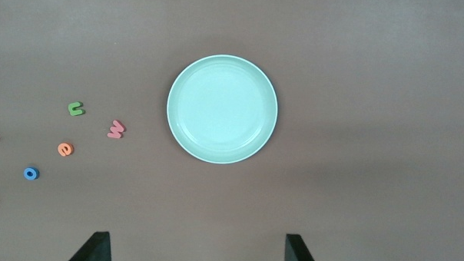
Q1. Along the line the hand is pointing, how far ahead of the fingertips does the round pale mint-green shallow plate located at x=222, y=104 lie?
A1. 15.7 in

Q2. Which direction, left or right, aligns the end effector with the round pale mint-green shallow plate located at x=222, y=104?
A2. right

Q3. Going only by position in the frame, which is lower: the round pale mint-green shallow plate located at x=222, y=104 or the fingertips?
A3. the fingertips

